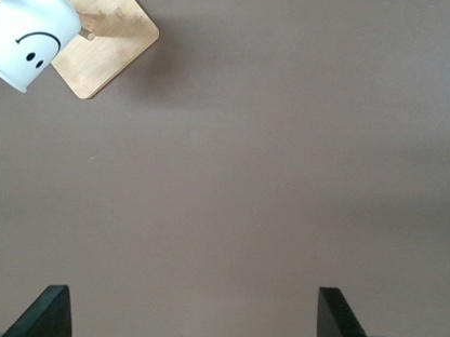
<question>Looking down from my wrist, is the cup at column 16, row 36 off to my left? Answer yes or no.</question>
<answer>Yes.</answer>
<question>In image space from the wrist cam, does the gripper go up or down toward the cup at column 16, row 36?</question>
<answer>Up.</answer>
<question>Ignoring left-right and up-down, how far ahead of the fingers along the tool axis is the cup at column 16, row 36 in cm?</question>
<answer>~19.7 cm.</answer>
